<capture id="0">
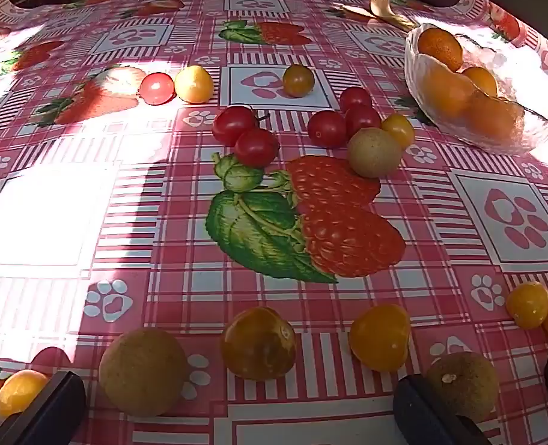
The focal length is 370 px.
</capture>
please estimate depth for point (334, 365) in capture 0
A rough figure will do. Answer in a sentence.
Point (334, 365) in capture 0 appears at a camera distance of 0.11 metres.
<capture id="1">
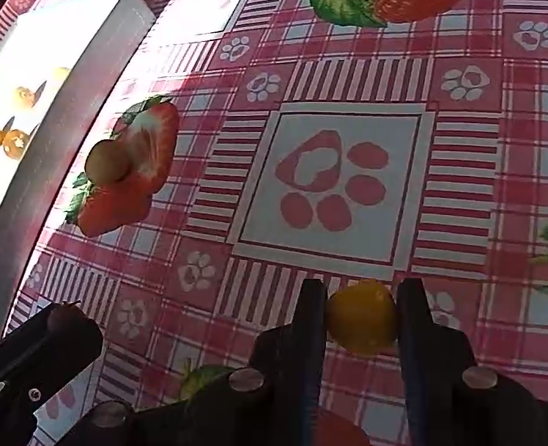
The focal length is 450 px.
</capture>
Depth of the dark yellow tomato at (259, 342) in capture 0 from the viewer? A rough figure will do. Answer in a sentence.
From where the picture was taken, the dark yellow tomato at (259, 342) in capture 0 is about 0.10 metres away.
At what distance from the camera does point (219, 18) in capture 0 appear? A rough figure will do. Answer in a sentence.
The distance between the lens and point (219, 18) in capture 0 is 0.36 metres.
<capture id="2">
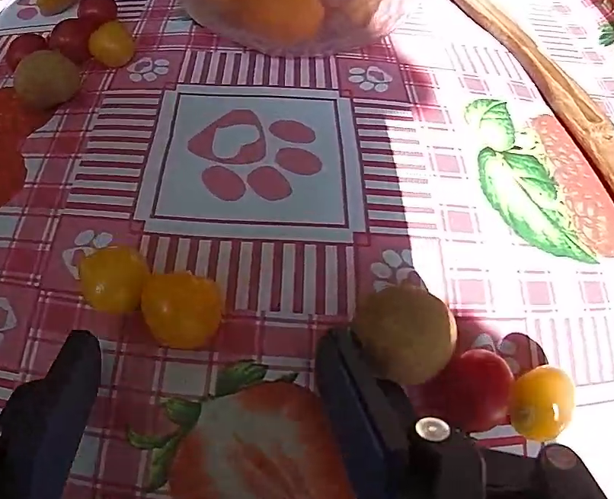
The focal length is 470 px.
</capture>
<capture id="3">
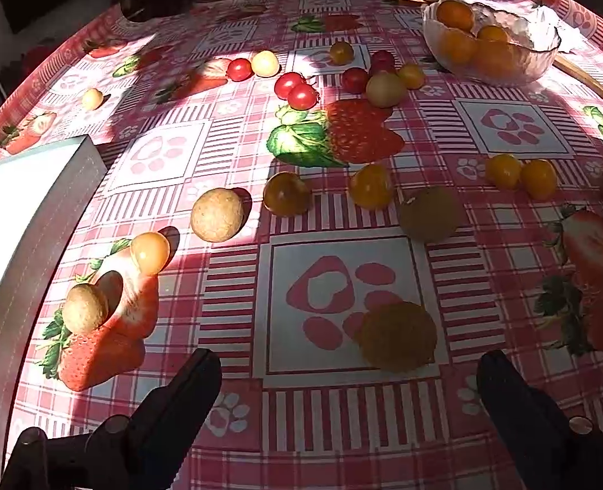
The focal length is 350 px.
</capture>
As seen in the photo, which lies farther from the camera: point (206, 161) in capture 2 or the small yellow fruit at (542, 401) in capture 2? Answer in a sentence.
Between point (206, 161) in capture 2 and the small yellow fruit at (542, 401) in capture 2, the greater distance from the camera belongs to point (206, 161) in capture 2.
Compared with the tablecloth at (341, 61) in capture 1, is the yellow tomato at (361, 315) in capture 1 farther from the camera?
No.
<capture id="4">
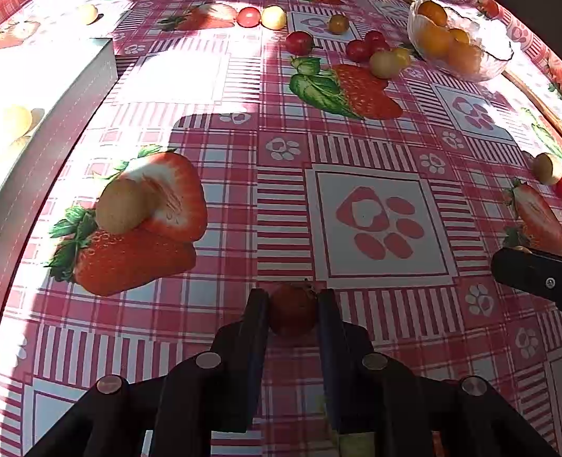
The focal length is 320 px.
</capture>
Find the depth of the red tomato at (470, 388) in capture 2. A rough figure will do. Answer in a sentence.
The red tomato at (470, 388) in capture 2 is at a depth of 0.11 metres.
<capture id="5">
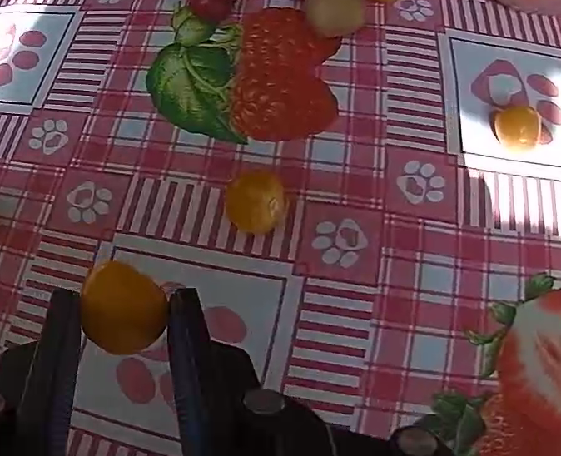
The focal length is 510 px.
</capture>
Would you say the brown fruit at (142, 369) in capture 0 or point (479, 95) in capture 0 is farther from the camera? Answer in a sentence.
Measured from the camera, the farther of the brown fruit at (142, 369) in capture 0 and point (479, 95) in capture 0 is point (479, 95) in capture 0.
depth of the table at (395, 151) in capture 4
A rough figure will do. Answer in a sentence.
The camera depth at the table at (395, 151) in capture 4 is 0.19 metres.
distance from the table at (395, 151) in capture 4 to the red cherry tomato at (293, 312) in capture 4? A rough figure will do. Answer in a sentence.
The straight-line distance between the table at (395, 151) in capture 4 and the red cherry tomato at (293, 312) in capture 4 is 0.13 metres.
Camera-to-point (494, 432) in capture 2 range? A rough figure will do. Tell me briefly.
The camera depth at point (494, 432) in capture 2 is 0.12 metres.
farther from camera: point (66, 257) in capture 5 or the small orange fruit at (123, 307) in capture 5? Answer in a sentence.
For point (66, 257) in capture 5 versus the small orange fruit at (123, 307) in capture 5, the deeper object is point (66, 257) in capture 5.
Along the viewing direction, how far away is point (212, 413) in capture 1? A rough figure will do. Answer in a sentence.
Looking through the camera, point (212, 413) in capture 1 is about 0.07 metres away.
